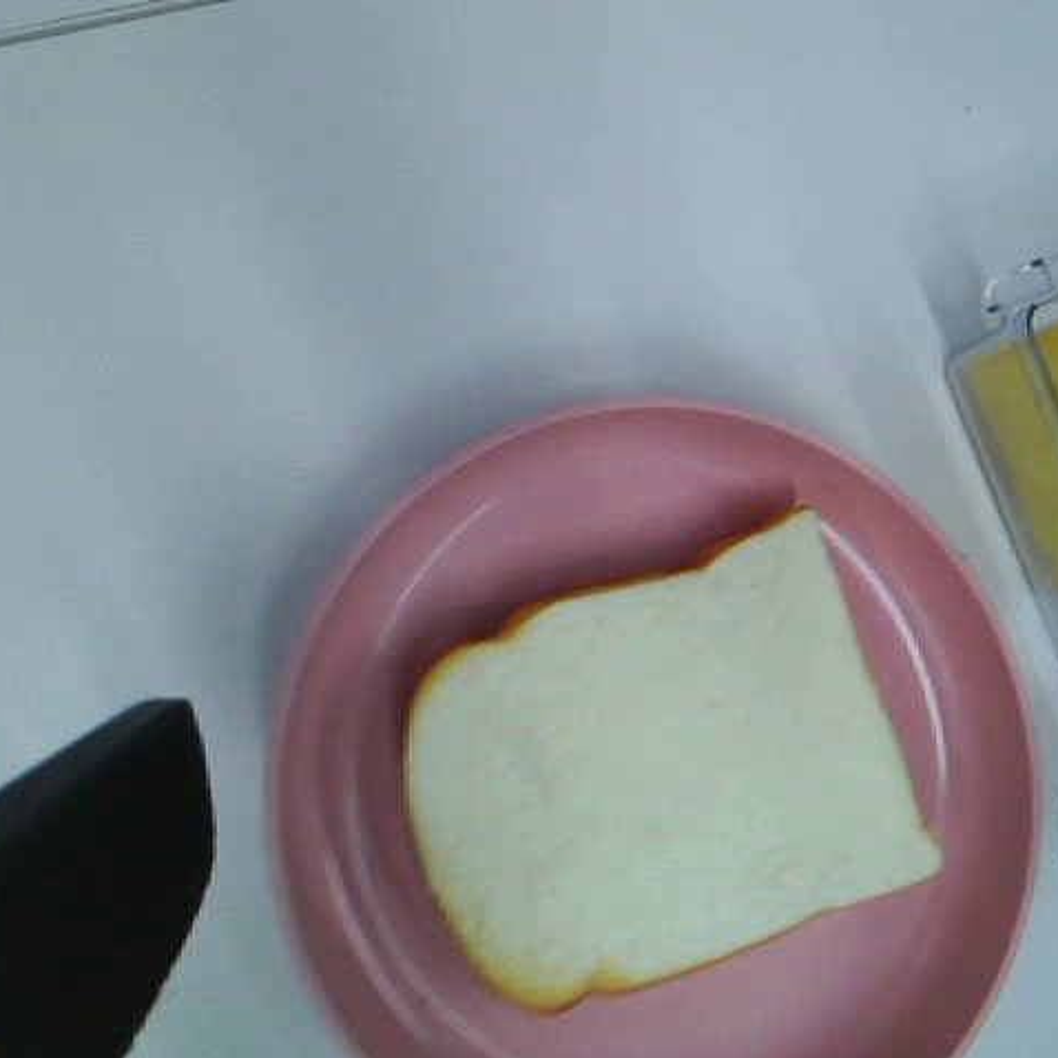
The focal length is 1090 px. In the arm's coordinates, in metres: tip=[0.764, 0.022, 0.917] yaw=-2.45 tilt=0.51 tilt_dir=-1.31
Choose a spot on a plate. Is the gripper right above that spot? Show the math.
Plate: pixel (603, 492)
Spot straight below the gripper: (481, 667)
Error right in the image ≈ 0.036 m
Error up in the image ≈ 0.048 m
Image right, in the arm's axes = (cos(yaw), sin(yaw)) = (cos(-2.45), sin(-2.45)) = (-0.770, -0.638)
Image up, in the arm's axes = (-sin(yaw), cos(yaw)) = (0.638, -0.770)
Move = error right × image right + error up × image up = 0.036 × (-0.770, -0.638) + 0.048 × (0.638, -0.770) = (0.003, -0.060) m
Target = tip + move = (0.764, 0.022) + (0.003, -0.060) = (0.767, -0.038) m
Length of the move = √(0.003² + (-0.060)²) = 0.060 m
Lined up (within 0.02 m)? 0.060 ≥ 0.02, so no
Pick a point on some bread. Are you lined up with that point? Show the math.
Bread: pixel (656, 775)
Spot straight below the gripper: (481, 667)
Error right in the image ≈ 0.046 m
Error up in the image ≈ -0.028 m
Image right, in the arm's axes = (cos(yaw), sin(yaw)) = (cos(-2.45), sin(-2.45)) = (-0.770, -0.638)
Image up, in the arm's axes = (-sin(yaw), cos(yaw)) = (0.638, -0.770)
Move = error right × image right + error up × image up = 0.046 × (-0.770, -0.638) + (-0.028) × (0.638, -0.770) = (-0.053, -0.008) m
Target = tip + move = (0.764, 0.022) + (-0.053, -0.008) = (0.711, 0.014) m
Length of the move = √((-0.053)² + (-0.008)²) = 0.054 m
Lined up (within 0.02 m)? 0.054 ≥ 0.02, so no
